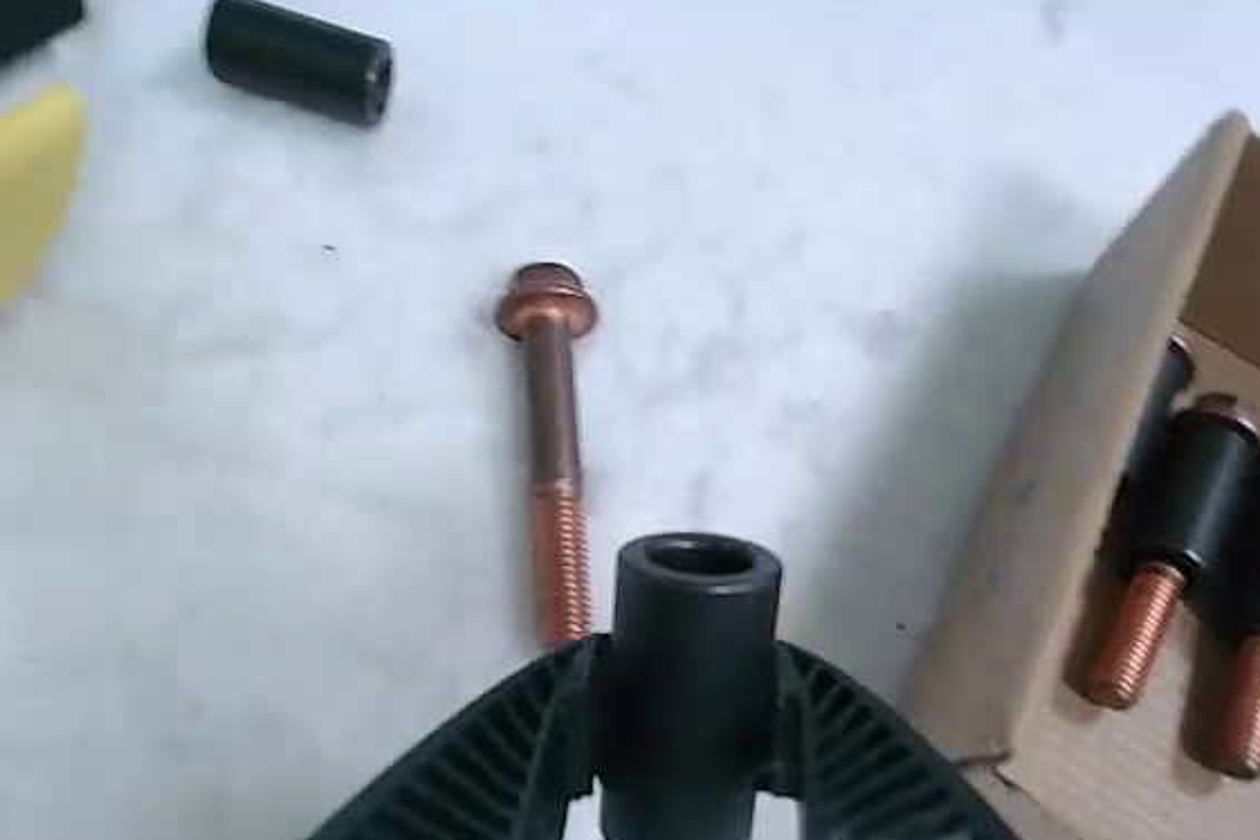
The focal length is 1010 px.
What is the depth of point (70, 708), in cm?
15.6
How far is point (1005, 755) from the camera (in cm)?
13.7
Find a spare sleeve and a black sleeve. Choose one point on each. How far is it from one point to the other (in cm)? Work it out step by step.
Spare sleeve: at (299, 59), depth ≈ 20.1 cm
Black sleeve: at (692, 749), depth ≈ 11.9 cm
Gap across the image ≈ 14.1 cm
Depth gap = 20.1 - 11.9 = 8.2 cm
Straight-line distance = sqrt(gap across the image^2 + depth gap^2) = sqrt(14.1^2 + 8.2^2) = 16.3 cm
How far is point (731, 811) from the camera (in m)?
0.124
